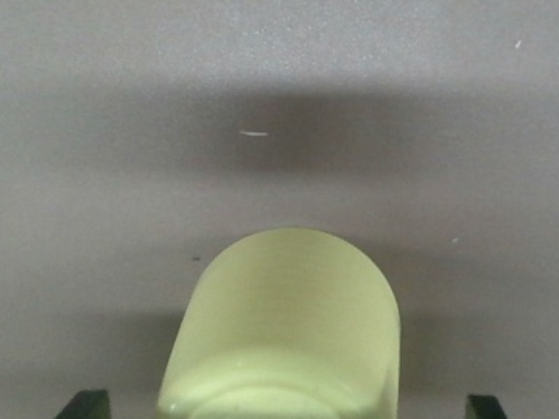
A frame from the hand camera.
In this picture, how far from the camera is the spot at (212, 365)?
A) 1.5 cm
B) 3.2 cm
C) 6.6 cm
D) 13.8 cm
D
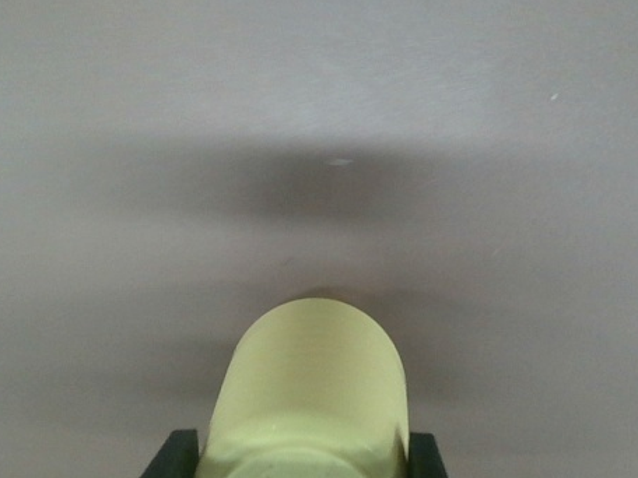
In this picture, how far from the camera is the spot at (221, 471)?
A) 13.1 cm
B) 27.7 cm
A
